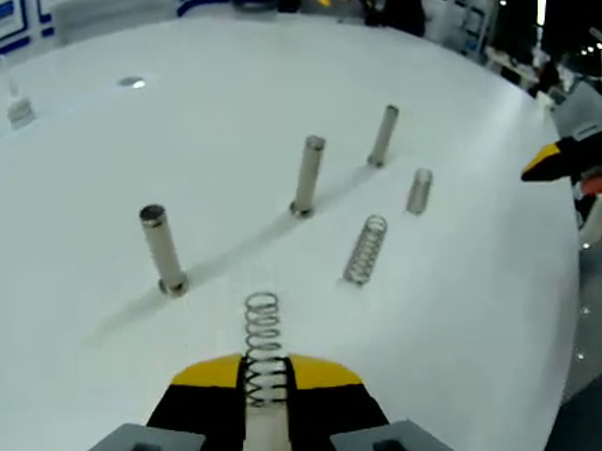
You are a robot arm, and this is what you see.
Estimate how far pixel (31, 232) lies from the spring @ (263, 328) in the physical scene. Report lengths in centimeters. Just the number.
=> 18.2
How far is the spring @ (263, 328) from where the picture was taken in centimeters? Just the number.
=> 14.7
Need depth of pixel (277, 404) from the camera. Report lengths in centimeters. Just the number.
=> 12.1
Between pixel (430, 353) and pixel (182, 187), how far is it in centimeters? Just the number.
=> 20.3
Find the depth of pixel (31, 232). Report lengths in centimeters. Just the number.
=> 14.9
